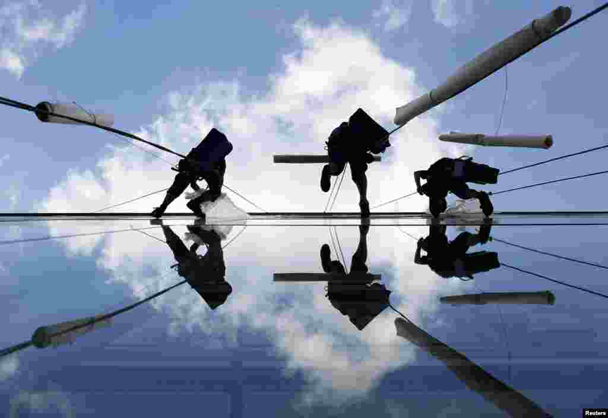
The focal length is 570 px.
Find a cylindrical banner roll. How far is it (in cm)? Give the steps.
Pixel: (485, 63)
Endpoints: (395, 123), (571, 9)
Size in pixels = √((571 - 395)² + (123 - 9)²) = 210 px
Physical size ≈ 176.2 cm
Distance from the camera = focal length · physical size / size in pixels = 570 · 176.2 / 210 = 478.3 cm
